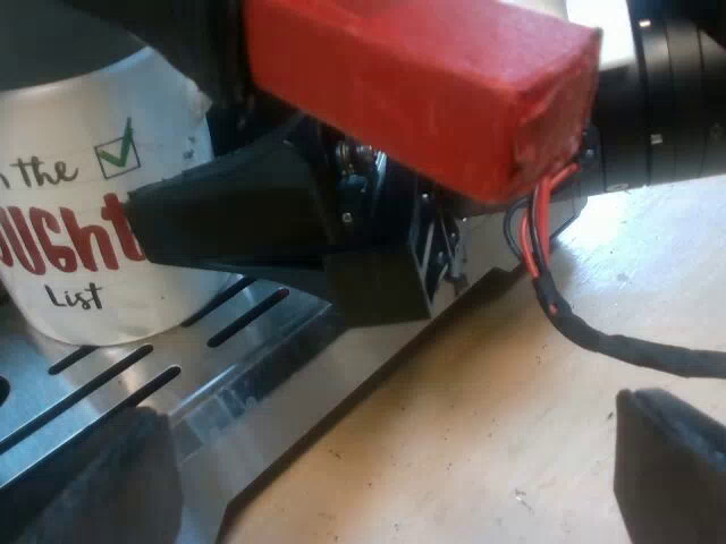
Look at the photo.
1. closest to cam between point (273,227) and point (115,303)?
point (273,227)
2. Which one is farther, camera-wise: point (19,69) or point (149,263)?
point (149,263)
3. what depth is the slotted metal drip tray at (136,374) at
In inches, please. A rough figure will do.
9
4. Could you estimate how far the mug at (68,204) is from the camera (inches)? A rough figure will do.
8
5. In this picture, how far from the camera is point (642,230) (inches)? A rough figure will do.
14
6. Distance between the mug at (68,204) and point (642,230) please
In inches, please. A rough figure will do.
11
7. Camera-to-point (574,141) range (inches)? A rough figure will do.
3
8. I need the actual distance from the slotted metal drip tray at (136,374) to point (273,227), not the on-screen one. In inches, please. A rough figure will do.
3
